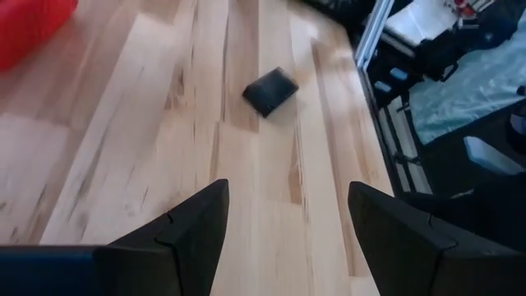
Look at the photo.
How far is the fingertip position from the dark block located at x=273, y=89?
~18.4 centimetres.
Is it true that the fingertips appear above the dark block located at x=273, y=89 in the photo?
No.
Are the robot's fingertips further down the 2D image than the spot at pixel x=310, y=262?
No.
